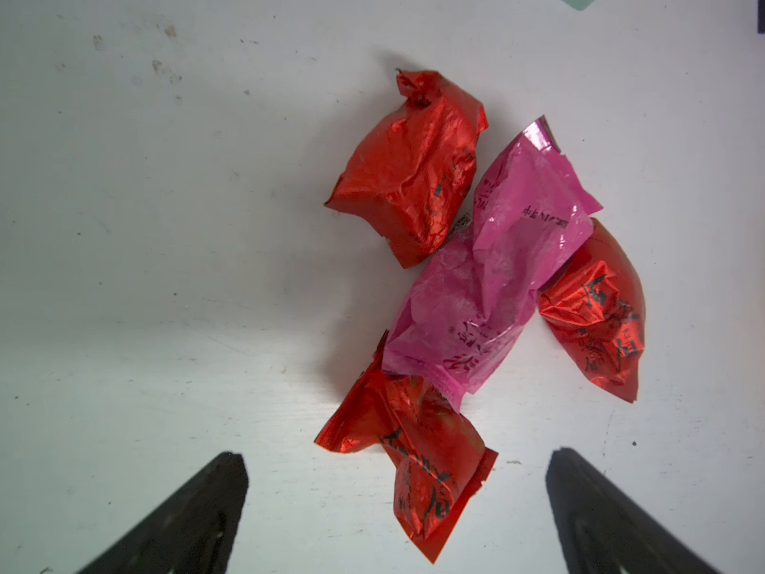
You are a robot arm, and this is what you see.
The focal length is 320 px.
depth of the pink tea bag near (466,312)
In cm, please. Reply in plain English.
13.6cm or so.
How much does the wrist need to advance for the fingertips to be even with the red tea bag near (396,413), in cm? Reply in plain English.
Around 3.6cm to go.
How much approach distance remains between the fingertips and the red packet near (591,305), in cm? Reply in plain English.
The red packet near (591,305) is 8.1cm ahead.
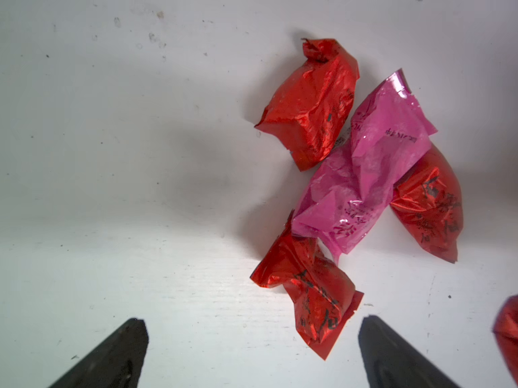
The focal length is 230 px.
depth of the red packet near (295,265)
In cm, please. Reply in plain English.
14.5cm or so.
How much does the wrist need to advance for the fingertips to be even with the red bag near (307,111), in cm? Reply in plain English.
Around 9.0cm to go.
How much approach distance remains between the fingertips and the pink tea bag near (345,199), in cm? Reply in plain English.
The pink tea bag near (345,199) is 6.7cm ahead.
